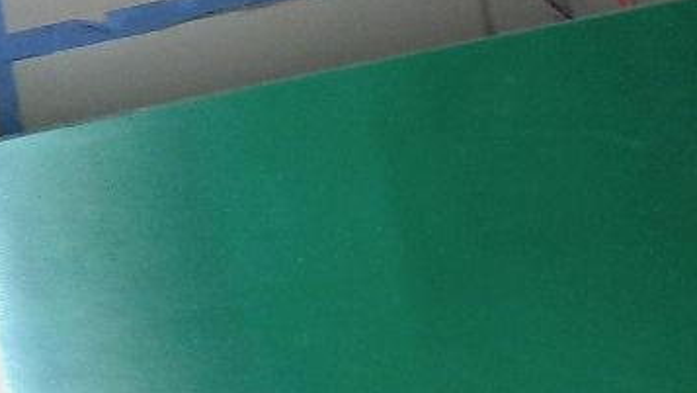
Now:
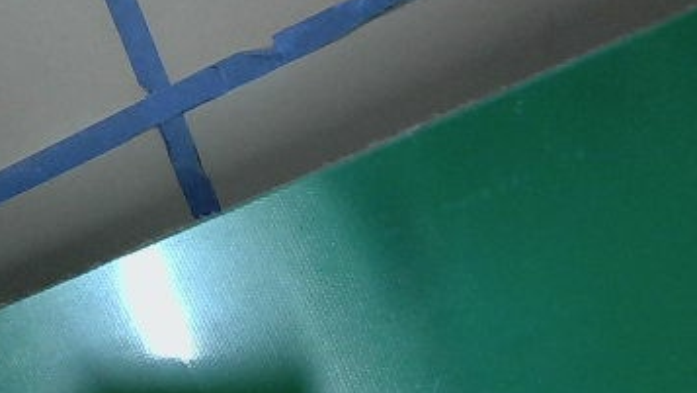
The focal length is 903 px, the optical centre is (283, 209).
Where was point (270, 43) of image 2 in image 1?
[102, 18]
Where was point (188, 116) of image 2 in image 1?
[16, 65]
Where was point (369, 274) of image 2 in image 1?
[126, 212]
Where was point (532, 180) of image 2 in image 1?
[271, 160]
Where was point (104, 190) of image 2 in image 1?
out of view
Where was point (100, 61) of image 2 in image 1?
out of view
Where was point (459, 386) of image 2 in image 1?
[179, 320]
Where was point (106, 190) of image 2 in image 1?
out of view
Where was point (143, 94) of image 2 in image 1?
out of view
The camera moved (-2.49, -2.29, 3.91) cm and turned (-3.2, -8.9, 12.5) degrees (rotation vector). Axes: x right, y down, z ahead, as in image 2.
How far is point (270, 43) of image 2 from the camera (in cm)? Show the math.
Match in image 1: (102, 18)
Lens distortion: small
Without the rotation = (102, 18) rotated by (3.2, 8.9, -12.5) degrees = (200, -2)
Disparity in x = 200 − 270 = -70 px
Pixels from centre = 200 − 283 = -83 px
Depth = (focal length × move right − pixels from centre × move ahead) ÷ disparity = (903 × (-2.49) − (-83) × 3.91) ÷ (-70) = (-2248.47 − (-324.53)) ÷ (-70) = -1923.94 ÷ (-70) = 27.5 cm
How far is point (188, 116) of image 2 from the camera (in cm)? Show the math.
Match in image 1: (16, 65)
Lens distortion: small
Without the rotation = (16, 65) rotated by (3.2, 8.9, -12.5) degrees = (131, 64)
Disparity in x = 131 − 188 = -57 px
Pixels from centre = 131 − 283 = -152 px
Depth = (focal length × move right − pixels from centre × move ahead) ÷ disparity = (903 × (-2.49) − (-152) × 3.91) ÷ (-57) = (-2248.47 − (-594.32)) ÷ (-57) = -1654.15 ÷ (-57) = 29.0 cm
